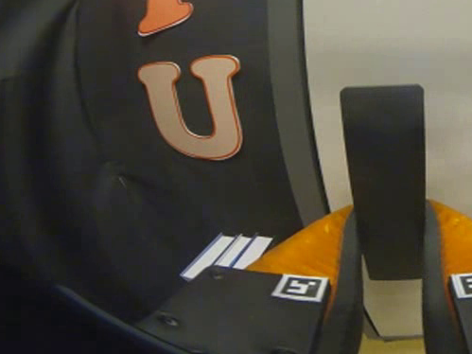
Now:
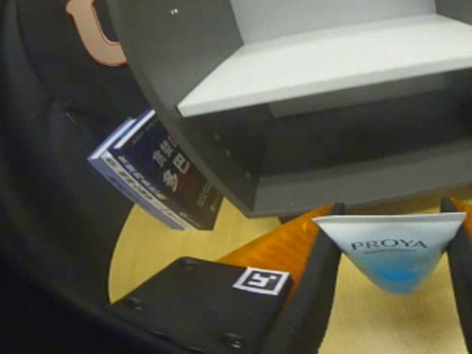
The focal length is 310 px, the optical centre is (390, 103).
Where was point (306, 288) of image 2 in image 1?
on the gripper
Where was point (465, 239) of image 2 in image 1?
on the gripper
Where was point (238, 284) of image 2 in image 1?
on the gripper
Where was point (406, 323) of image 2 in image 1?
out of view
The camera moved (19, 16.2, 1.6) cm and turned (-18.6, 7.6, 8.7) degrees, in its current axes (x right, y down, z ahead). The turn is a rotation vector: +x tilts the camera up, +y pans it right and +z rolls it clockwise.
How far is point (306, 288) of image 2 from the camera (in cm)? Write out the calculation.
Match in image 1: it moves with the camera, so can't triangulate
Depth by eye ≈ 7.8 cm
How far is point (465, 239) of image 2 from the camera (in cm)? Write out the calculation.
Match in image 1: it moves with the camera, so can't triangulate
Depth by eye ≈ 11.0 cm
